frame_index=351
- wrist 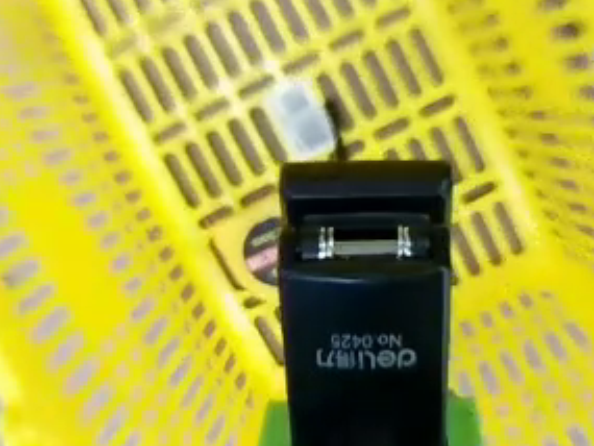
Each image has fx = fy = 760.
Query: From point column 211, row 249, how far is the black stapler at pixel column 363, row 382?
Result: 10.3 in.
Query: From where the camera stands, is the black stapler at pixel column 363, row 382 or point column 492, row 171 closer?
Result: The black stapler at pixel column 363, row 382.
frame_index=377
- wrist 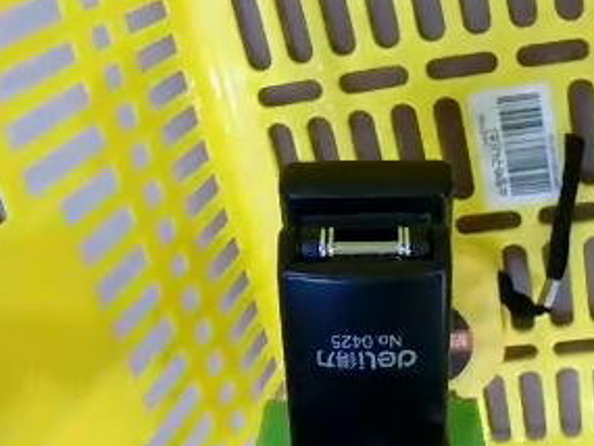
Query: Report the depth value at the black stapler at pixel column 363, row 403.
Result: 4.6 in.
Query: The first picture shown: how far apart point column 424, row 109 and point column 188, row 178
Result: 4.6 in.
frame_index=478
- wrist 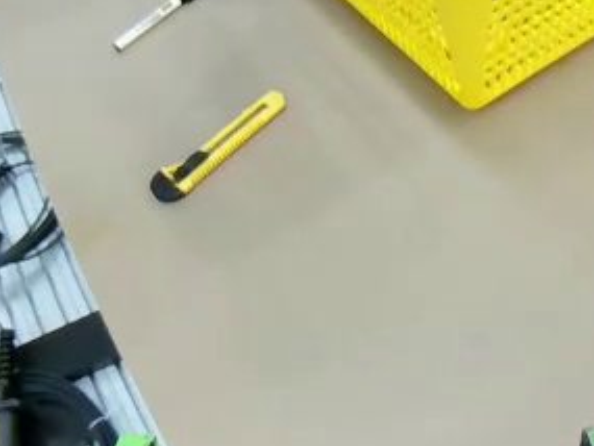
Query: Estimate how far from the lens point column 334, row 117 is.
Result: 26.7 in.
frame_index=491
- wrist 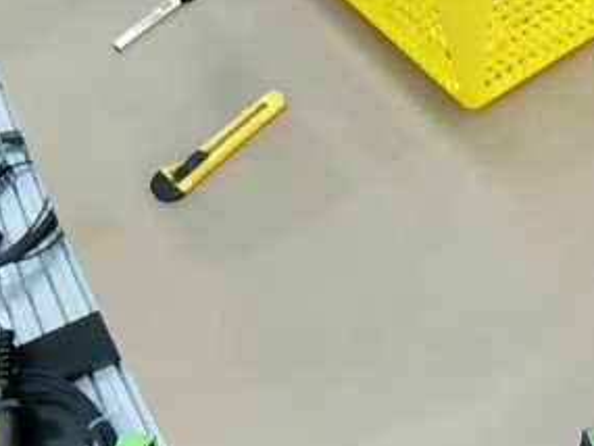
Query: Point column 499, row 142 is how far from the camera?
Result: 23.7 in.
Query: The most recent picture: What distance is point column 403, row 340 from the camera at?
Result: 21.5 in.
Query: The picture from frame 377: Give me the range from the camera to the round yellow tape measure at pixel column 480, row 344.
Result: 10.6 in.
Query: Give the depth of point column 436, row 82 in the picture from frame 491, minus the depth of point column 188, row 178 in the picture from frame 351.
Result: 11.0 in.
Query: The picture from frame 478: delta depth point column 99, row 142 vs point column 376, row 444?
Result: 9.9 in.
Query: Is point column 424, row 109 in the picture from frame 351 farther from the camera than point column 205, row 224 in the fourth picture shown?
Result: No.
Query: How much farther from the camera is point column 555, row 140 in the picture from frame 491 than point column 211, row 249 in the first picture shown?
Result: 8.3 in.
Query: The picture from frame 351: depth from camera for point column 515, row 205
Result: 13.6 in.
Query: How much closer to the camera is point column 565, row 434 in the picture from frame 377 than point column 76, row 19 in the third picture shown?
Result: 23.6 in.
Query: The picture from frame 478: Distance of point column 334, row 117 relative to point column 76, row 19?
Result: 15.8 in.
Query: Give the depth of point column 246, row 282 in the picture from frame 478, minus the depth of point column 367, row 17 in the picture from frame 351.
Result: 11.1 in.
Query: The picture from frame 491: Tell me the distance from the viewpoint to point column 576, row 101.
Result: 23.3 in.
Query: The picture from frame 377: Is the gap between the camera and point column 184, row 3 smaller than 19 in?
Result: Yes.
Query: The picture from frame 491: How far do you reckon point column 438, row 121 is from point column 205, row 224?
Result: 8.7 in.
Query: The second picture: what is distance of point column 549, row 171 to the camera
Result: 9.5 in.
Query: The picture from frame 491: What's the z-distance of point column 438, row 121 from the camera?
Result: 24.9 in.
